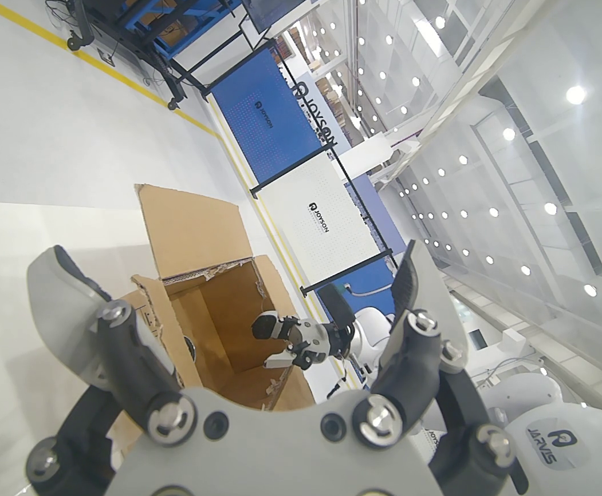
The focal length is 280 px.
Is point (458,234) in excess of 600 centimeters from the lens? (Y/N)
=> Y.
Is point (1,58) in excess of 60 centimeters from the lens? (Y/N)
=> Y.
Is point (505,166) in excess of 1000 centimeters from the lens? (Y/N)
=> N.
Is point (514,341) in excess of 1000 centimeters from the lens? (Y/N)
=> N.
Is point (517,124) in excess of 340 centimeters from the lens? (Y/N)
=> Y.
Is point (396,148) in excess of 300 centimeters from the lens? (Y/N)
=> Y.
